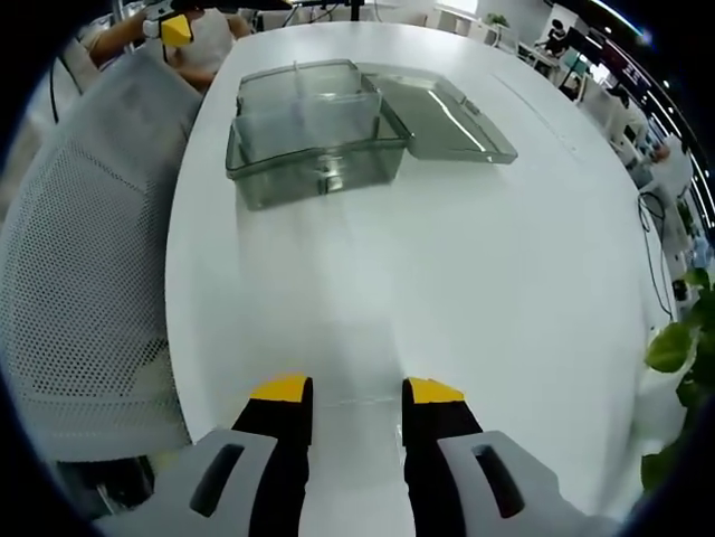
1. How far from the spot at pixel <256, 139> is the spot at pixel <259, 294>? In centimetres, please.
11.6 cm.
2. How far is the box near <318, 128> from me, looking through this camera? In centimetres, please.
15.6 cm.
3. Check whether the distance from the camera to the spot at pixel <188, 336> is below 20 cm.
Yes.
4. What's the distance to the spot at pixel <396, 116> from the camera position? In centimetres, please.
14.1 cm.
